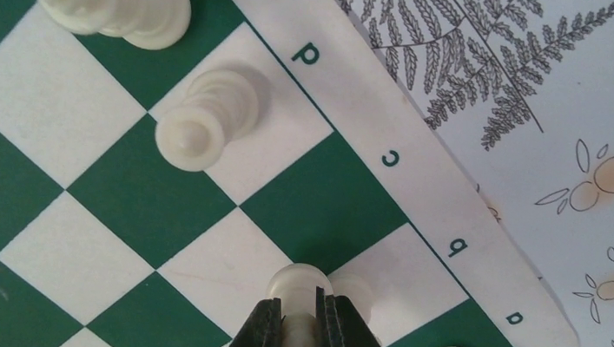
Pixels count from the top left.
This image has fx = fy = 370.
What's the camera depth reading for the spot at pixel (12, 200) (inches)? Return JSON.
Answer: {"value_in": 4.3}
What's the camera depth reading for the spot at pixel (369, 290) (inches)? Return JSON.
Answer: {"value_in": 4.8}
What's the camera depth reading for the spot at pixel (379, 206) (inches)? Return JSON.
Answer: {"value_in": 4.5}
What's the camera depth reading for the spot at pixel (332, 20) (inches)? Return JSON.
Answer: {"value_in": 3.8}
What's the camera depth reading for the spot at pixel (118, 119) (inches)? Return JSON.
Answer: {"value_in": 4.1}
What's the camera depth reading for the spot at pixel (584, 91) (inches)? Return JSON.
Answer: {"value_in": 4.1}
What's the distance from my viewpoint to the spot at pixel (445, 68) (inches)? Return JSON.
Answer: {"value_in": 4.0}
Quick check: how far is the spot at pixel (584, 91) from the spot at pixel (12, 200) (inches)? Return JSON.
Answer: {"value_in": 6.7}
